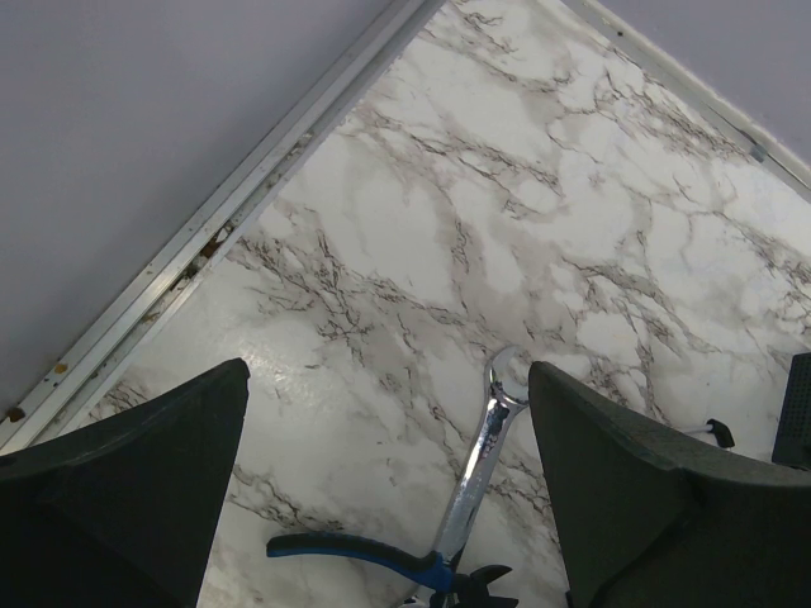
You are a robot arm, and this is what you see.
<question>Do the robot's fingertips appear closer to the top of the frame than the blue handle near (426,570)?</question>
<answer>yes</answer>
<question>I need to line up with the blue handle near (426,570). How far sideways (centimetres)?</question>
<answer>right: 1.7 cm</answer>
